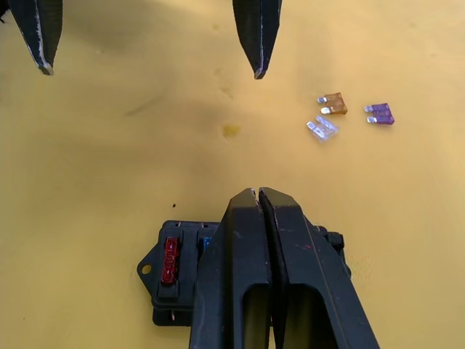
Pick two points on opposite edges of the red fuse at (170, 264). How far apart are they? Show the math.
Physical size ≈ 1.9 cm
Edge pixels: (168, 285), (173, 238)
Apparent size = √((173 − 168)² + (285 − 238)²) = 47 px
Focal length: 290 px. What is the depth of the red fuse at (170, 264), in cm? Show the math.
Depth = focal length × physical size / apparent size = 290 × 1.9 / 47 = 11.7 cm
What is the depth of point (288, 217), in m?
0.07
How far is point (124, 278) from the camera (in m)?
0.14
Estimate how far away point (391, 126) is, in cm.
21.5
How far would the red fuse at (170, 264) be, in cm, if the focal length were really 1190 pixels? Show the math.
Depth = focal length × physical size / apparent size = 1190 × 1.9 / 47 = 48.1 cm
